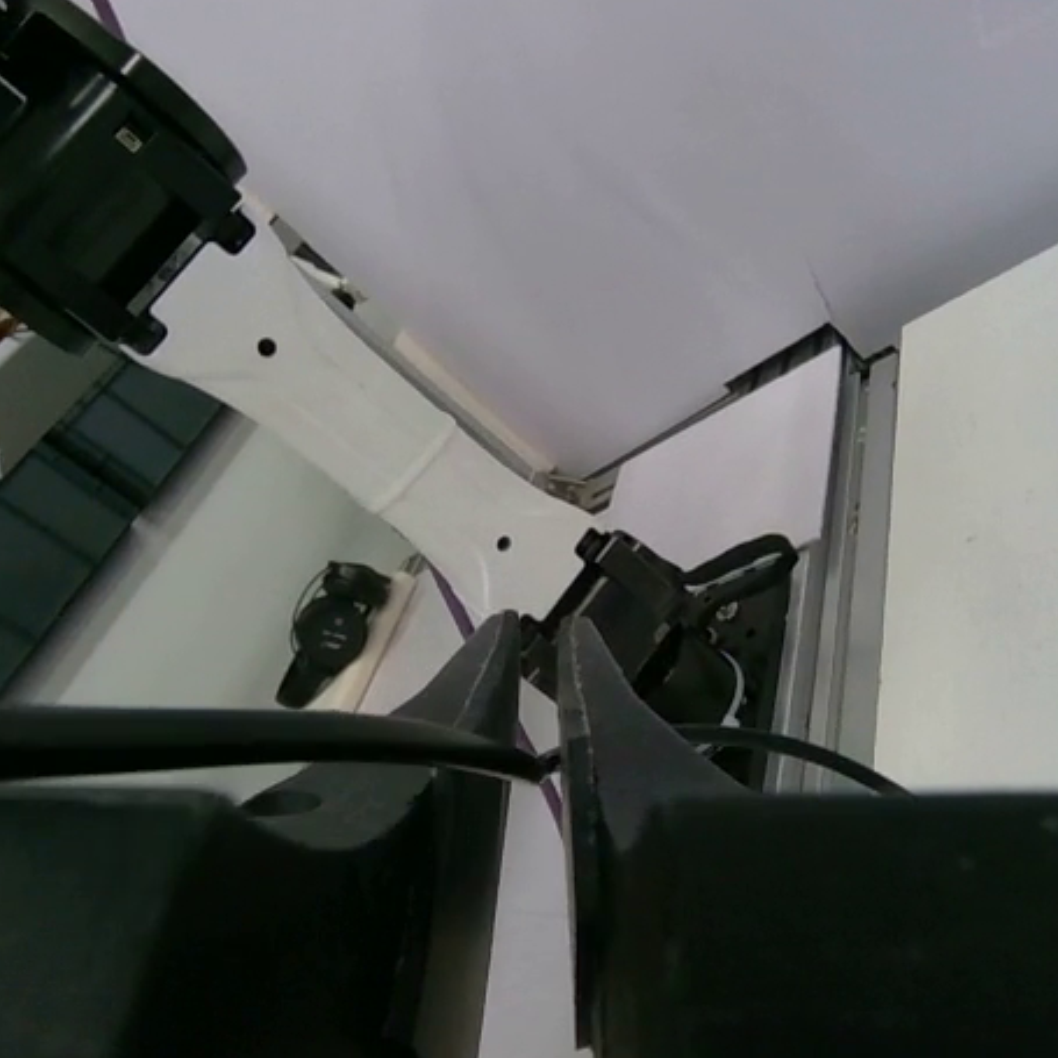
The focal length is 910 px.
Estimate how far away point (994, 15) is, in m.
0.49
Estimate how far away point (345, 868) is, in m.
0.04
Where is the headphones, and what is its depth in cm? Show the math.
Position in the image: (340, 598)
Endpoints: (294, 621), (359, 652)
Apparent span = √((359 - 294)² + (652 - 621)²) = 72 px
Real span ≈ 7.0 cm
Depth = focal length · real span / apparent span = 910 · 7.0 / 72 = 88.5 cm
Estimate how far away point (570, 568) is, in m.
0.40
